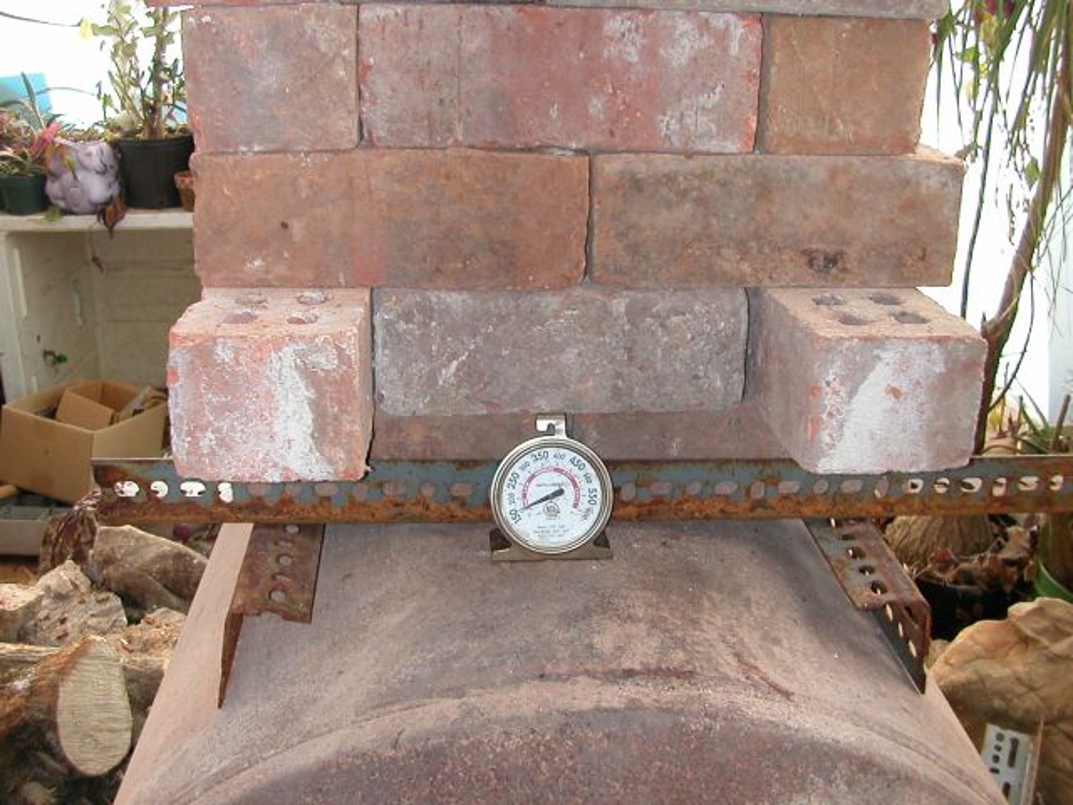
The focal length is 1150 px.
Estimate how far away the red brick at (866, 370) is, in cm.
65.2
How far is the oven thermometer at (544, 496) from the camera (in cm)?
60.9
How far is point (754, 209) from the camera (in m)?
0.63
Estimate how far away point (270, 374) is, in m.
0.59
